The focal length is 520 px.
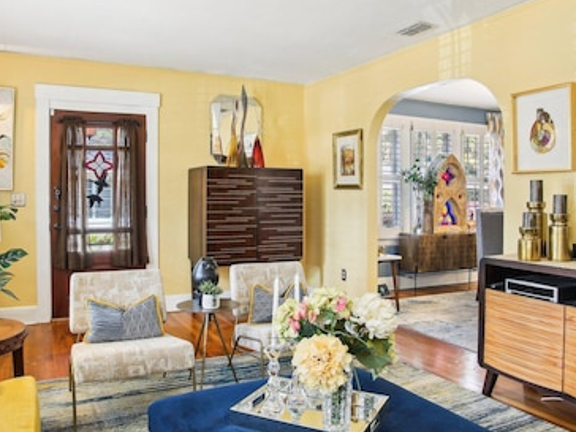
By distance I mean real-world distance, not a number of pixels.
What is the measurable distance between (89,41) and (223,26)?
1.34 m

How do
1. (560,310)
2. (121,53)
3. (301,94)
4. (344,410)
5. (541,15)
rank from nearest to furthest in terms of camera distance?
(344,410) → (560,310) → (541,15) → (121,53) → (301,94)

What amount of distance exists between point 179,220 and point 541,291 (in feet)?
12.6

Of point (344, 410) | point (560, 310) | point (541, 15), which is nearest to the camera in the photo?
point (344, 410)

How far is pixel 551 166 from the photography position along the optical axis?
136 inches

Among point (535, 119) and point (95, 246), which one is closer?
point (535, 119)

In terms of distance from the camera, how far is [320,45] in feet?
15.2

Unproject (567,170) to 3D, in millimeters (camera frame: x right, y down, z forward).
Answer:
(1797, -298, 3346)

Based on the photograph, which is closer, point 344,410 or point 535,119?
point 344,410

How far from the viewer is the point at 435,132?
296 inches

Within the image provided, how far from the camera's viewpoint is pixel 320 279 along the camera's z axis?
20.5 ft

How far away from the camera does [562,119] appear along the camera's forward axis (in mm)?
3344

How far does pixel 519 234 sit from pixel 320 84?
10.8ft

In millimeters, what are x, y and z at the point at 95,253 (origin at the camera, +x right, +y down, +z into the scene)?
(-1986, 388, 5329)

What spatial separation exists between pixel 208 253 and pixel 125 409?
242cm

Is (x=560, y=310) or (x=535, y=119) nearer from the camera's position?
(x=560, y=310)

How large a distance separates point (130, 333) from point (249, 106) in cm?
352

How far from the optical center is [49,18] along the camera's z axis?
154 inches

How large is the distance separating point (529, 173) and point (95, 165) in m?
4.05

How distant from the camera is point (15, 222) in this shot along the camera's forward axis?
5.01 meters

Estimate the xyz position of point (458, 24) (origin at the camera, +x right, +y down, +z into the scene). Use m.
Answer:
(1.33, -1.50, 4.02)

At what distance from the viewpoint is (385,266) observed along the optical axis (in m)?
7.07

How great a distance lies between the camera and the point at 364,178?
17.7 ft
